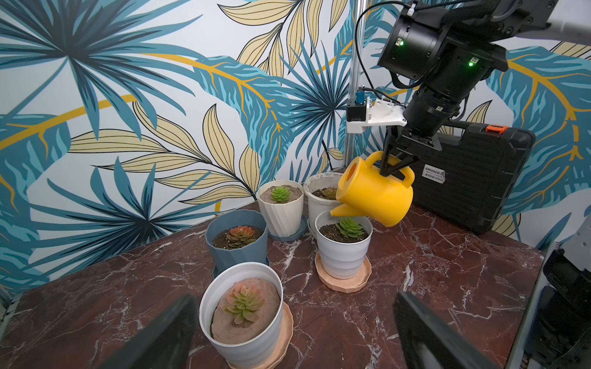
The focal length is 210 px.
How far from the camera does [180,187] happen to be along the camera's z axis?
64.8cm

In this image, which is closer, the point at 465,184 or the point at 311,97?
the point at 465,184

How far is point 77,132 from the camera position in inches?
18.68

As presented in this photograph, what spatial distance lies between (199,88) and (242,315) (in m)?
0.560

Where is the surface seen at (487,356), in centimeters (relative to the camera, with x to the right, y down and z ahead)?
(33.3, 28.1, 35.8)

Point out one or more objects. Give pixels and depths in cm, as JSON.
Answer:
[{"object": "succulent", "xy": [350, 228], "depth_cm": 48.1}, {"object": "watering can", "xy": [374, 194], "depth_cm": 38.9}]

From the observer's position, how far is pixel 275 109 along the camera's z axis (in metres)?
0.766

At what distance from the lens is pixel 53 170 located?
47.0 centimetres

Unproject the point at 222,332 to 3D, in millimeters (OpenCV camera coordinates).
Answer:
(-111, 212, 314)

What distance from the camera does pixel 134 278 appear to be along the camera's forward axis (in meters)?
0.508

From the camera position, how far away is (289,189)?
64.1 cm

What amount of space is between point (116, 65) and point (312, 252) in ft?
2.097

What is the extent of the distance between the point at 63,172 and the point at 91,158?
0.197 ft

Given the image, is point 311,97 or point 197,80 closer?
point 197,80

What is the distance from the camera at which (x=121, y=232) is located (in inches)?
23.14

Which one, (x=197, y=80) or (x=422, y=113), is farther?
(x=197, y=80)

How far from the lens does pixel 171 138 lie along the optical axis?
1.941 ft

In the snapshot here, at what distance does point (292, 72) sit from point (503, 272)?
2.699 feet
